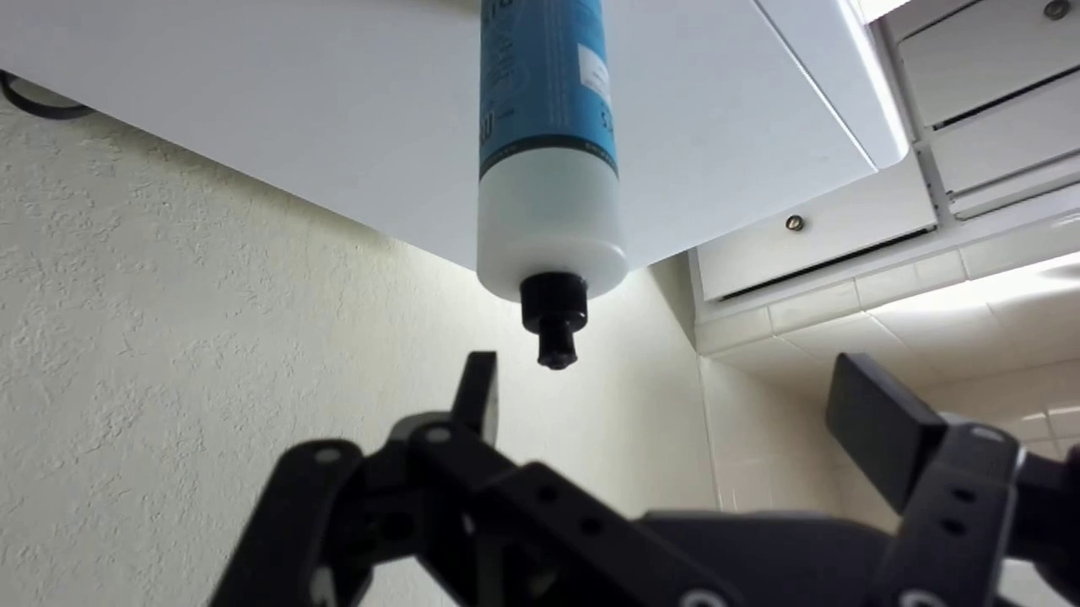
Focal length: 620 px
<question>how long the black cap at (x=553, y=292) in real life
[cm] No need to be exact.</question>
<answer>4</answer>
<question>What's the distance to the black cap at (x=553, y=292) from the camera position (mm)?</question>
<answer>239</answer>
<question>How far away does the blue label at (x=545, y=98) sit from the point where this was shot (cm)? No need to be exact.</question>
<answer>26</answer>
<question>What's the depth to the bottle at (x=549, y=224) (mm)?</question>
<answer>234</answer>
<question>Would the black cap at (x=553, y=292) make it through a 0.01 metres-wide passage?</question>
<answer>No</answer>
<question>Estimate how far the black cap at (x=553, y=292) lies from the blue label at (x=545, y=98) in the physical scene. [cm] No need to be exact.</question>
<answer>8</answer>
